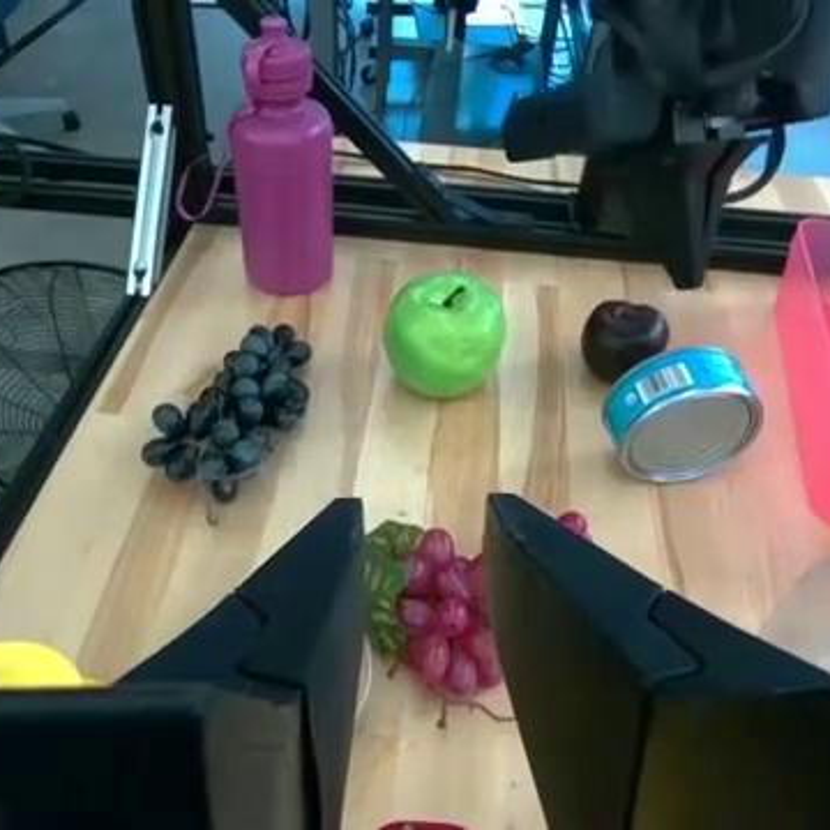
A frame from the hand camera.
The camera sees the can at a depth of 414 mm.
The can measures 80 mm across.
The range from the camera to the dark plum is 495 mm.
